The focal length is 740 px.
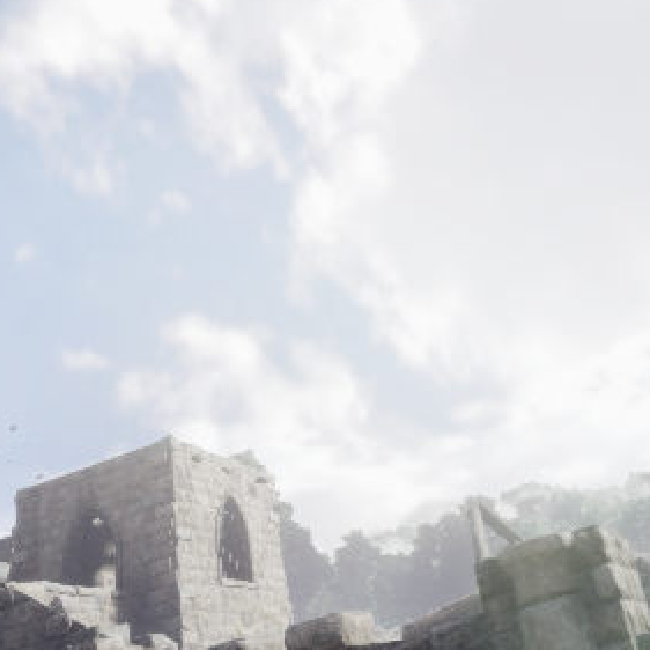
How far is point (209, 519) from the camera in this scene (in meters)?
25.3

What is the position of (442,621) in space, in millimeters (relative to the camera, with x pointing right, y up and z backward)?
(3045, -7553, -18030)

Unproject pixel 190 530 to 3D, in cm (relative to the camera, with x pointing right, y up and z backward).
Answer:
(-385, -660, -2425)

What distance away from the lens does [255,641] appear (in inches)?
334

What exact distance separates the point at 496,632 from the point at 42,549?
72.6 feet

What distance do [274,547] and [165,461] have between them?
5.95 meters

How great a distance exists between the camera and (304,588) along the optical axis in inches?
2553

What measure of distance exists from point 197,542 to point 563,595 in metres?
19.6

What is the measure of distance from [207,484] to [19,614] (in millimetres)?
8844

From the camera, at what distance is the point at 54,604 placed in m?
17.2

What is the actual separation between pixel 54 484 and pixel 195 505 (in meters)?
4.93

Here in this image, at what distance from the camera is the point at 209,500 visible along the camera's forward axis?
25.7 metres

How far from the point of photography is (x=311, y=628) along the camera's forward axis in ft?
26.0

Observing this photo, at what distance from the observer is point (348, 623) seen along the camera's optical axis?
7.92 meters

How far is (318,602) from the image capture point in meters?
58.4

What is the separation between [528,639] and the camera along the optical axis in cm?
622

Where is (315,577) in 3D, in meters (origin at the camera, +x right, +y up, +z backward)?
(-0.20, -21.96, -63.81)
